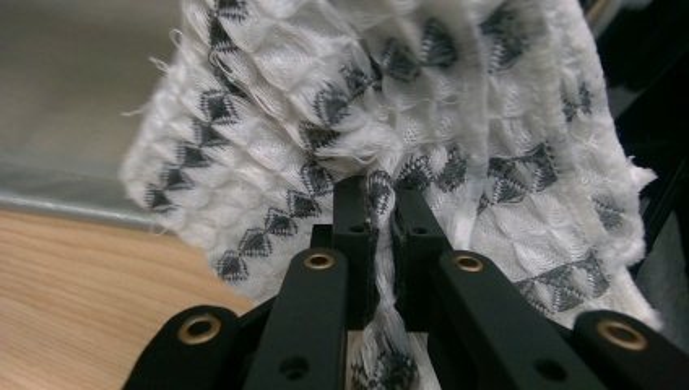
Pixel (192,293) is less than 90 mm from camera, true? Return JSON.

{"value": false}

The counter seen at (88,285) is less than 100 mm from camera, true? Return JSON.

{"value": false}

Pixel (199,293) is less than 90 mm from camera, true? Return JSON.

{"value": false}

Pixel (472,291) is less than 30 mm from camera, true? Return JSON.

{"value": false}

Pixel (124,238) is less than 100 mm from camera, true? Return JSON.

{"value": false}

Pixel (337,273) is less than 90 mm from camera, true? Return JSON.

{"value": true}

